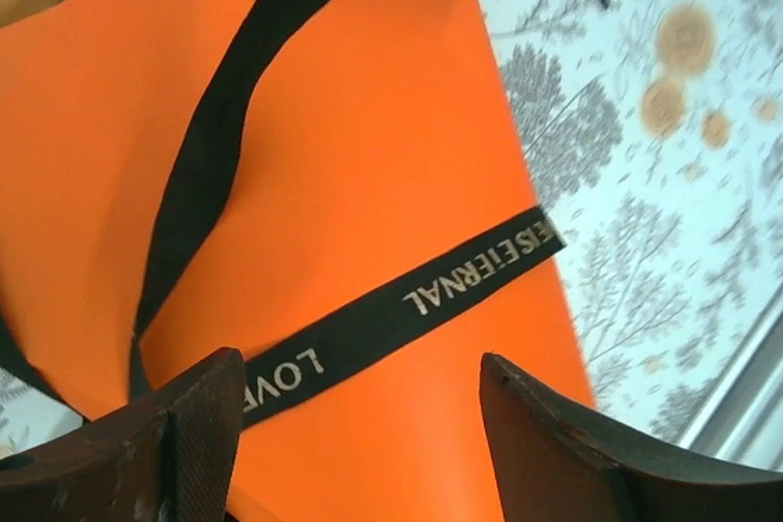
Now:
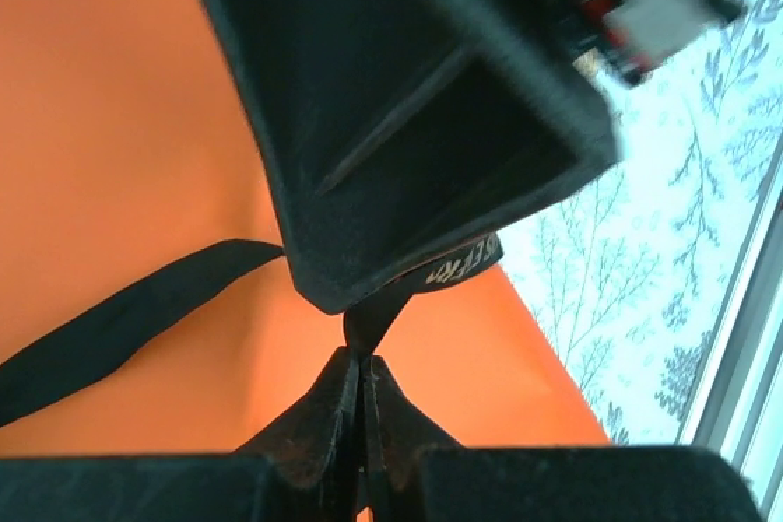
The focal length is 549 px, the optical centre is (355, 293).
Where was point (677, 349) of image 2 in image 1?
[681, 387]
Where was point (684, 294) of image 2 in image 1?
[700, 341]
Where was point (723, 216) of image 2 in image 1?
[752, 283]
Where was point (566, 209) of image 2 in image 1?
[622, 236]
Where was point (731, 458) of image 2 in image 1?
hidden
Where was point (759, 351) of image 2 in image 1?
[750, 411]
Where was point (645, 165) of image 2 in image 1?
[698, 218]
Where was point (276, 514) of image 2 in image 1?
on the gripper
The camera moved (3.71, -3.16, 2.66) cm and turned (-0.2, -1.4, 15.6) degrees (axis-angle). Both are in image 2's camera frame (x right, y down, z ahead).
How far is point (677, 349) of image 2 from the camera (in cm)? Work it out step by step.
Same point in image 1: (681, 387)
Lens distortion: small
Corrected for the turn = (681, 387) rotated by (0.2, 1.4, -15.6) degrees = (712, 292)
Shift in y = 292 − 349 = -57 px
Pixels from centre = 292 − 293 = -1 px
Depth = (focal length × move down − pixels from centre × move ahead) / shift = (549 × (-3.16) − (-1) × 2.66) / (-57) = (-1734.84 − (-2.66)) / (-57) = -1732.18 / (-57) = 30.4 cm
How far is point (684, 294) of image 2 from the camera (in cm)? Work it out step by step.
Same point in image 1: (700, 341)
Lens distortion: small
Corrected for the turn = (700, 341) rotated by (0.2, 1.4, -15.6) degrees = (719, 242)
Shift in y = 242 − 294 = -52 px
Pixels from centre = 242 − 293 = -51 px
Depth = (focal length × move down − pixels from centre × move ahead) / shift = (549 × (-3.16) − (-51) × 2.66) / (-52) = (-1734.84 − (-135.66)) / (-52) = -1599.18 / (-52) = 30.8 cm
